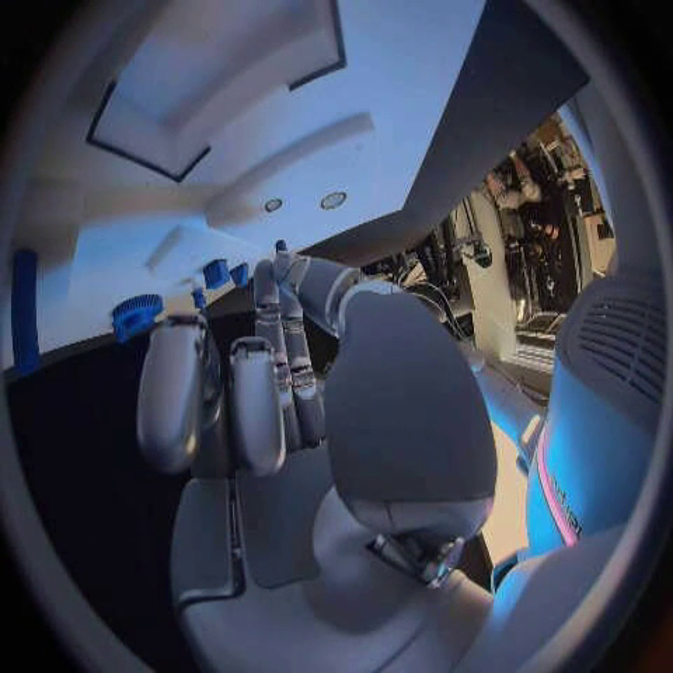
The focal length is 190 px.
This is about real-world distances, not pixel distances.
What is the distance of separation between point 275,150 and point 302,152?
1.4cm

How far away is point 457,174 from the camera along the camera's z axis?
0.159 meters

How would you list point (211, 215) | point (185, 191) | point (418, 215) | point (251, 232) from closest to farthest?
point (185, 191) → point (211, 215) → point (251, 232) → point (418, 215)

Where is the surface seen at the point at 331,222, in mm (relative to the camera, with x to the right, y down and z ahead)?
(-1, -99, 193)

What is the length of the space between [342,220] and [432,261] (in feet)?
1.541

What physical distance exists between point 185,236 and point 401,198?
21.8 cm

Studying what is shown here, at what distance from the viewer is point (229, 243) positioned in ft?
0.459

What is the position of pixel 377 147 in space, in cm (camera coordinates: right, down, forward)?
(3.0, -10.0, 10.0)

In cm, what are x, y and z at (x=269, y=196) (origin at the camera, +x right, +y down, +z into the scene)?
(-4.1, -7.2, 10.6)

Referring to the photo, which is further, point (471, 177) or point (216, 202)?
point (471, 177)

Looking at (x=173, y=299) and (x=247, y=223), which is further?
(x=173, y=299)

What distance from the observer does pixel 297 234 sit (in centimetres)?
18.9

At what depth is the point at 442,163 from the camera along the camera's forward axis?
0.437 ft

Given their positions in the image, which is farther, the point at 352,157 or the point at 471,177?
the point at 471,177

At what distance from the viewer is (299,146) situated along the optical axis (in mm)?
81

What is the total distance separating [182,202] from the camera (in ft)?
0.251

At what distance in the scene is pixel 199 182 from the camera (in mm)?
73

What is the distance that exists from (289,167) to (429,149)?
4.44 inches

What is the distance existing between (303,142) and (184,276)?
0.154 meters

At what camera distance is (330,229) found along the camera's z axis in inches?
8.37

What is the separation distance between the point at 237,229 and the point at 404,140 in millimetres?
132

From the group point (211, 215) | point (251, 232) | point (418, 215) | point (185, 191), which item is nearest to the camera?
point (185, 191)

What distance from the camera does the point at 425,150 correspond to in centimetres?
11.2
